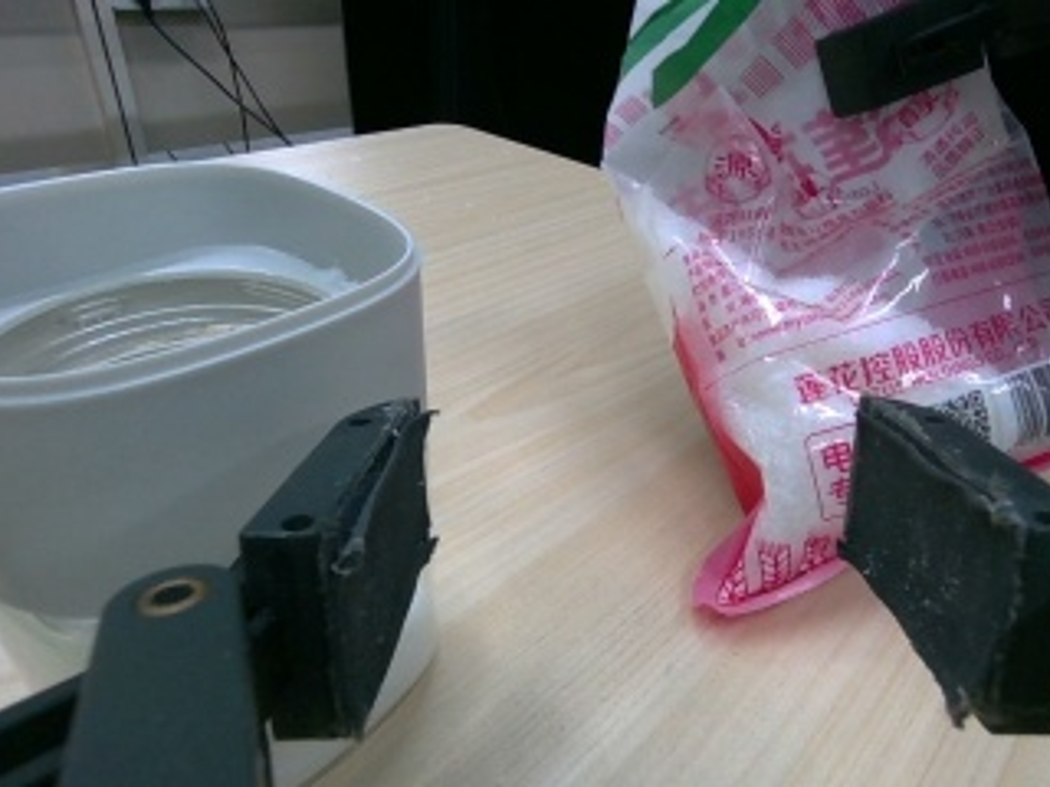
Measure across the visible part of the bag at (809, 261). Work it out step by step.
Physical span ≈ 12.4 cm
Edge pixels: (663, 321), (1040, 167)
Span in pixels = √((1040 − 663)² + (321 − 167)²) = 407 px
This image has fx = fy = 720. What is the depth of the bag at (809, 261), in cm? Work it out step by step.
Depth = focal length × physical span / span in pixels = 720 × 12.4 / 407 = 21.9 cm
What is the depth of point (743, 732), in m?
0.162
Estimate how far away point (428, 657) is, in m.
0.164
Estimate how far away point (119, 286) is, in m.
0.136
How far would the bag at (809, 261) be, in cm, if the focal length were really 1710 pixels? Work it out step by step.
Depth = focal length × physical span / span in pixels = 1710 × 12.4 / 407 = 52.1 cm
